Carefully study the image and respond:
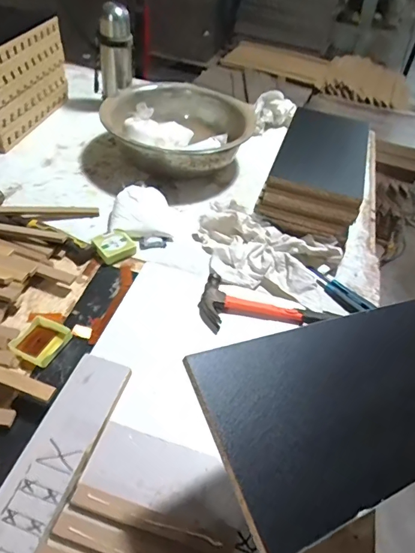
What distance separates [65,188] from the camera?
0.919 metres

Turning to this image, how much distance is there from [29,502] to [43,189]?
67.2 cm

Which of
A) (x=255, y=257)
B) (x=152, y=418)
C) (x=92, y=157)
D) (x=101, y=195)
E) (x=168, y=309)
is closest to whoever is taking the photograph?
(x=152, y=418)

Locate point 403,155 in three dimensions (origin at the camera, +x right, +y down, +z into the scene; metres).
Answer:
(0.846, -0.525, 1.779)

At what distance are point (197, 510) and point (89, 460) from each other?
138 mm

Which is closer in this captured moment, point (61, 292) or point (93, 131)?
point (61, 292)

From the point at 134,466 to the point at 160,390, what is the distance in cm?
10.6

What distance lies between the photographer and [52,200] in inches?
34.88

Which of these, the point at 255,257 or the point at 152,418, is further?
the point at 255,257

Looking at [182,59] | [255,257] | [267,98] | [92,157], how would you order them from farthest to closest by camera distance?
[182,59], [267,98], [92,157], [255,257]

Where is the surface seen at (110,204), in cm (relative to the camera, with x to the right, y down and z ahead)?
(-20.5, -15.2, 86.5)

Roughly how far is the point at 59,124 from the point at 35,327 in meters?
0.654

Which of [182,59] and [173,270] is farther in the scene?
[182,59]

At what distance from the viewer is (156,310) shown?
69.8 cm

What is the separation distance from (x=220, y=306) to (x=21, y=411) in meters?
0.328

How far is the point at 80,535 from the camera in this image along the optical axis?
0.430m

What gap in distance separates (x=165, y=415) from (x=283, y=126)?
93.5cm

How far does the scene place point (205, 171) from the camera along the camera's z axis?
93.3 centimetres

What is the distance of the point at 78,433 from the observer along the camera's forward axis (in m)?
0.500

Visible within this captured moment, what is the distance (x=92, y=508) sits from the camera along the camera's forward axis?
44.8 centimetres

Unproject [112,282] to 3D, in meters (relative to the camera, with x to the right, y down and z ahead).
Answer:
(-0.170, 0.011, 0.735)

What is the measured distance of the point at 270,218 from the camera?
0.836 m

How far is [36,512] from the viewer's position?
1.409 feet
